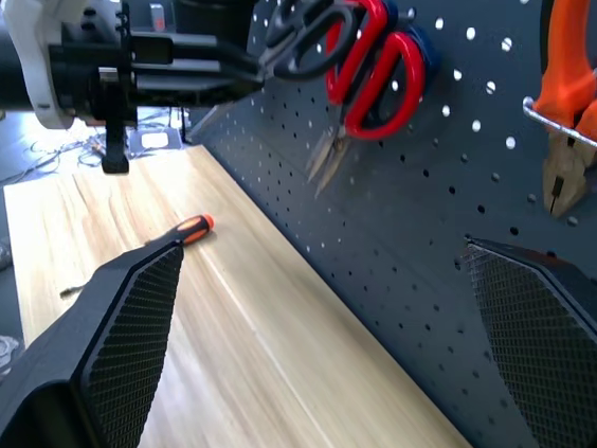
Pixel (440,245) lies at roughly 30cm from the camera.
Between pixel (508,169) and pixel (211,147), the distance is 50cm.
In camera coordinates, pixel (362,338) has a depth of 41cm.
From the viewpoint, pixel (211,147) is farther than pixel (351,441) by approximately 32cm.
